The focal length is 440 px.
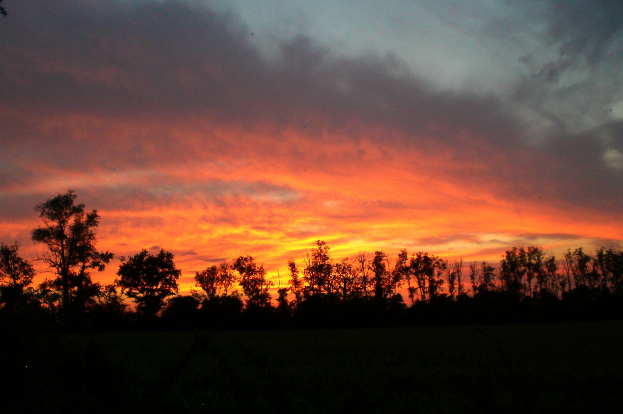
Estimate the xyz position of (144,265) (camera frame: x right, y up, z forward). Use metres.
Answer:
(-24.19, -8.55, 63.75)

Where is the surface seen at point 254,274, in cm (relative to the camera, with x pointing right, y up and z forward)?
(-960, -1135, 7400)

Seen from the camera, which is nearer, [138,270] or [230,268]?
[138,270]

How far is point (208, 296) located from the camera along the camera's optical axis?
60.8m

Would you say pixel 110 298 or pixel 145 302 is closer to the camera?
pixel 110 298

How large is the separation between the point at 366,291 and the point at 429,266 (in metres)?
15.0

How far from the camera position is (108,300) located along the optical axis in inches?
1185

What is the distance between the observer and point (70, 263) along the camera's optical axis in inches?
1571

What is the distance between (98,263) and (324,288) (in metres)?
35.7

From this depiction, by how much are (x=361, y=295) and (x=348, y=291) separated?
1.99 meters

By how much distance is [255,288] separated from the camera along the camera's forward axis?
239 feet

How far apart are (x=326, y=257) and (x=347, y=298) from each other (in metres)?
7.07

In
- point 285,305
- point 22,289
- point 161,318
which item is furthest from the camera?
point 285,305

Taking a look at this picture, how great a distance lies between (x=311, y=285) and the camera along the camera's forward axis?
224 ft

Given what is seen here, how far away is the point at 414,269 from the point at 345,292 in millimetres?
15781

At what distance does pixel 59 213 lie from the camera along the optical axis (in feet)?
133

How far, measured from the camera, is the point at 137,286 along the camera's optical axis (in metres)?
63.1

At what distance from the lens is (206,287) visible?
7619 centimetres

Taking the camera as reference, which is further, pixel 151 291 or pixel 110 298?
pixel 151 291

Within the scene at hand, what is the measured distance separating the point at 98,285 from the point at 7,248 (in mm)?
7931

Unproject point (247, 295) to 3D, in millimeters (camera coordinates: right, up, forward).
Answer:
(-10744, -14749, 73250)

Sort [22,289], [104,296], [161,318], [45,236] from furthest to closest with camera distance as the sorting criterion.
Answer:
[161,318] > [45,236] > [104,296] > [22,289]

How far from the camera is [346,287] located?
67.8 meters
